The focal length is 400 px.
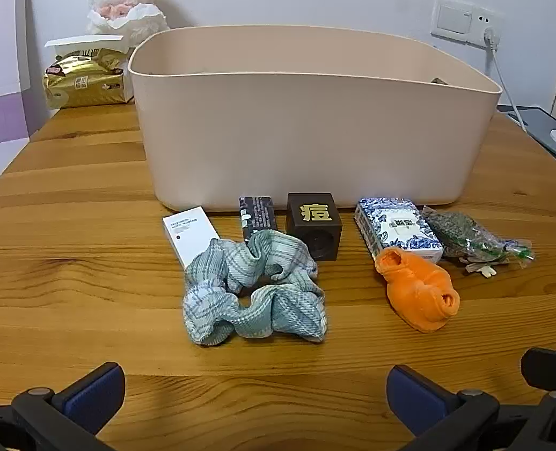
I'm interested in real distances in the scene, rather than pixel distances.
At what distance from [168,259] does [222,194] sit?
0.205 feet

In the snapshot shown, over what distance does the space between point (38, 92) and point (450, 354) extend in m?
0.80

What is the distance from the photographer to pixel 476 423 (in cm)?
7.5

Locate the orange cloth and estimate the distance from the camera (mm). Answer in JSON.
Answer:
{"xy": [417, 290], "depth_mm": 230}

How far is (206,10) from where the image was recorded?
66.2cm

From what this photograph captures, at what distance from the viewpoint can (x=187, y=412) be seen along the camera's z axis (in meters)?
0.18

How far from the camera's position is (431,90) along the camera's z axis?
0.26m

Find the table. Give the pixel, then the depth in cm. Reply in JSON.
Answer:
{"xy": [41, 296], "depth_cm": 23.7}

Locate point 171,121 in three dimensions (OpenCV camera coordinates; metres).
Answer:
(-0.068, -0.069, 0.251)

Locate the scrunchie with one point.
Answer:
(253, 290)

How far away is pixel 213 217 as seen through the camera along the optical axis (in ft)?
1.02

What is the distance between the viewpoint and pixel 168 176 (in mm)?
283

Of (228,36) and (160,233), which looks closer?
(160,233)

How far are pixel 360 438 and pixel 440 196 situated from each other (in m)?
0.23

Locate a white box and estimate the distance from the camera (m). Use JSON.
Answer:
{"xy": [189, 239], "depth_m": 0.264}

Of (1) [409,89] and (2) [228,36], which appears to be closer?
(1) [409,89]

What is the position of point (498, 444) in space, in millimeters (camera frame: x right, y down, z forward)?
(58, 54, 80)

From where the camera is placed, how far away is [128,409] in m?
0.18

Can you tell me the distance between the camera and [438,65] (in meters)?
0.38

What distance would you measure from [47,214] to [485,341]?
0.36 m

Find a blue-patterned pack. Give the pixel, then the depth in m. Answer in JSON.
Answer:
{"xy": [399, 232], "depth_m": 0.275}

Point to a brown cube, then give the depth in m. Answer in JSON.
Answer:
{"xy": [314, 232], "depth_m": 0.265}

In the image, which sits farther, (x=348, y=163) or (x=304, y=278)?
(x=348, y=163)
